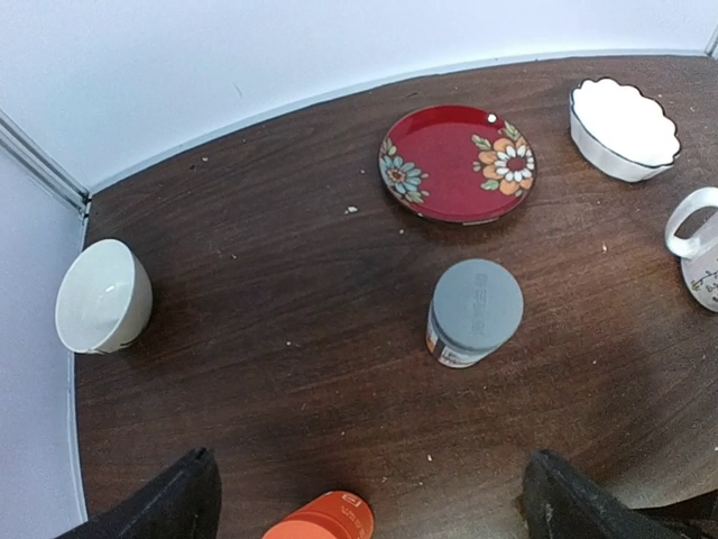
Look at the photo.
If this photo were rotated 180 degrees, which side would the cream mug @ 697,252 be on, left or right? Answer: left
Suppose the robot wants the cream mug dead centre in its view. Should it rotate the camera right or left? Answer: right
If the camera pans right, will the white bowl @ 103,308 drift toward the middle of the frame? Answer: no
